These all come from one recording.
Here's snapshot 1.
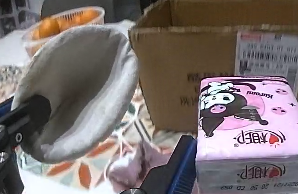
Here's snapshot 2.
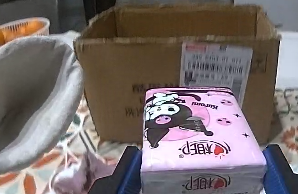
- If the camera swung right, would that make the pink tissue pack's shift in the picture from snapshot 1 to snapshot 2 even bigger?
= yes
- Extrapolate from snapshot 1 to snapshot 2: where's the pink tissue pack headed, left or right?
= left
